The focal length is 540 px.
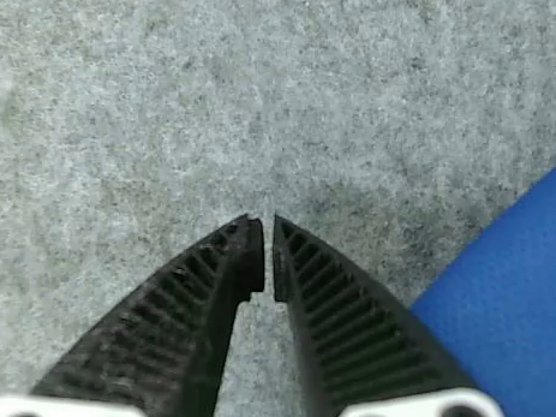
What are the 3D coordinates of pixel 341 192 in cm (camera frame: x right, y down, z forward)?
(1.7, -0.4, 14.6)

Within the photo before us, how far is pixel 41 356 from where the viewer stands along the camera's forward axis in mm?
148

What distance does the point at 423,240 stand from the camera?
0.474 ft

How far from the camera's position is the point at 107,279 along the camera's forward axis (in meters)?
0.148

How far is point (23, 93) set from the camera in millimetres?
152

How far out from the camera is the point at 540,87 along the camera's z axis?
0.146 metres

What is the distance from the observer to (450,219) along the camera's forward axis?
14.5 centimetres

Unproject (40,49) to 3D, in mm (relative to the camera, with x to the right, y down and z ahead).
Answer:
(-67, -45, 152)

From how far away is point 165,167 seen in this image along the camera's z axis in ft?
0.489

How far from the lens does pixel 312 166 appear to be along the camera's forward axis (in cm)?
14.7

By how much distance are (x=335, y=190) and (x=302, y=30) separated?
45 mm

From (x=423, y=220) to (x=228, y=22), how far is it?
7.6 cm

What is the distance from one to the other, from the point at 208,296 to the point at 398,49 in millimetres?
87

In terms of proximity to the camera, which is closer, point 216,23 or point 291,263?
point 291,263

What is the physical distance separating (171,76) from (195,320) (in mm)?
79

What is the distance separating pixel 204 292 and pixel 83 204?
0.061 m

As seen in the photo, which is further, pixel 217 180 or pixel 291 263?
pixel 217 180

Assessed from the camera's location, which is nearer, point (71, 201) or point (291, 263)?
point (291, 263)

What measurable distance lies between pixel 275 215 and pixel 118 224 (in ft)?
0.146

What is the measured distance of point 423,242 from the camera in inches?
5.69

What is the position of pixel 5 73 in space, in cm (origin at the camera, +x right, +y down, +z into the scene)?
(-7.7, -3.8, 15.2)
